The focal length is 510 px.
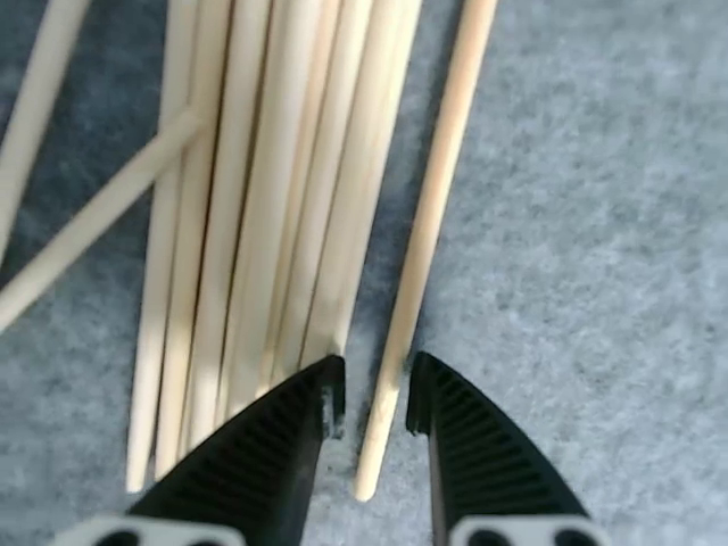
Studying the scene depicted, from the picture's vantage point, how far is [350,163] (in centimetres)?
10.9

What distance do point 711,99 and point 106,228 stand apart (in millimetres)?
132

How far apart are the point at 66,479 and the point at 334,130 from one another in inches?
4.80

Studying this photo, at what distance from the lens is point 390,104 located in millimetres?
105

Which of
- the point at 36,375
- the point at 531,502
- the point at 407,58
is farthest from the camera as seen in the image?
the point at 36,375

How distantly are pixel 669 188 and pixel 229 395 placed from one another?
0.370ft

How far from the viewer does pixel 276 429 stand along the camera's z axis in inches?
3.82

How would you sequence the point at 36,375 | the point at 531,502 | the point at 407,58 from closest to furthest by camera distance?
the point at 531,502 → the point at 407,58 → the point at 36,375

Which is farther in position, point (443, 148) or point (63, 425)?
point (63, 425)

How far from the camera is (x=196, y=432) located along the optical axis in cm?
13.1

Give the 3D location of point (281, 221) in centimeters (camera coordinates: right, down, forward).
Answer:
(-2.1, -1.1, 11.2)

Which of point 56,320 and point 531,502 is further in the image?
point 56,320

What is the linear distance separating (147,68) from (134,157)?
1.8 centimetres

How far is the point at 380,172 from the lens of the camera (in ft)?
0.362

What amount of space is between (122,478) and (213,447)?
0.233ft

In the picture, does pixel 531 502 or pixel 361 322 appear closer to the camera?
pixel 531 502

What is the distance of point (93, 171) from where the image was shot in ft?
0.366

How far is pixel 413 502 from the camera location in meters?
0.145

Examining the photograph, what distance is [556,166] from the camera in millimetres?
111

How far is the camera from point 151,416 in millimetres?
132

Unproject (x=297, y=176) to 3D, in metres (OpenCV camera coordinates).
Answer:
(-0.017, -0.021, 0.110)

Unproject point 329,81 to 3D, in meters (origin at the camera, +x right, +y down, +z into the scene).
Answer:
(-0.010, -0.039, 0.103)

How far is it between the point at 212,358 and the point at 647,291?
0.346ft
